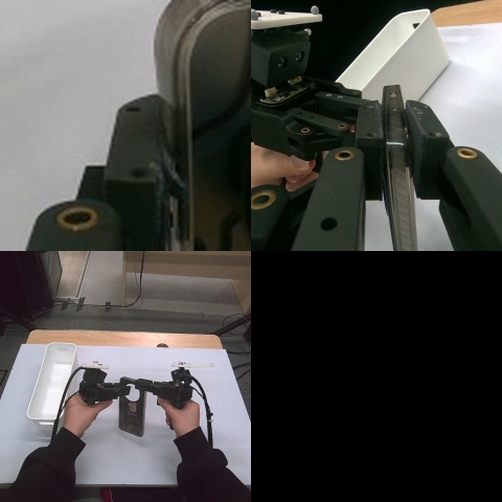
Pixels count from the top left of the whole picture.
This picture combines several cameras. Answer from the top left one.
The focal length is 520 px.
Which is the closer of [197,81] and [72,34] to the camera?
[197,81]

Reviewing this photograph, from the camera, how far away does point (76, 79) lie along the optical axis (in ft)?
0.89

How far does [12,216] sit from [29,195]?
0.041 ft

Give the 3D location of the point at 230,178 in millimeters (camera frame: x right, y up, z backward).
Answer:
(18, -9, -88)

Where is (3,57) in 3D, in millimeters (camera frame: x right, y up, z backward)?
(-60, 34, -262)

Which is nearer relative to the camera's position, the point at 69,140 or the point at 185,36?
the point at 185,36

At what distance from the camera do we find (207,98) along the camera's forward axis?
0.263ft

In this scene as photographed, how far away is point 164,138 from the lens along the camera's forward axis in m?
0.09

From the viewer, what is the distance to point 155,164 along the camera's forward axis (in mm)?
85

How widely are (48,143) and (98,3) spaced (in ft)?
0.35

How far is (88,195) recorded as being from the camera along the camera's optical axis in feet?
0.29

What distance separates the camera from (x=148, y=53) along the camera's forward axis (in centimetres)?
30.2

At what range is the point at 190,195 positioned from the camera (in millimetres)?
87

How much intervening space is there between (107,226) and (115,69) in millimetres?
216

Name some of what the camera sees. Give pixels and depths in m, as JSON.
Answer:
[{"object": "phone case", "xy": [226, 240], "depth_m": 0.093}]

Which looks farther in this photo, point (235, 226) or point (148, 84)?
point (148, 84)

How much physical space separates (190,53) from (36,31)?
216 mm

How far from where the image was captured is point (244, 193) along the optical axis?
0.09 m
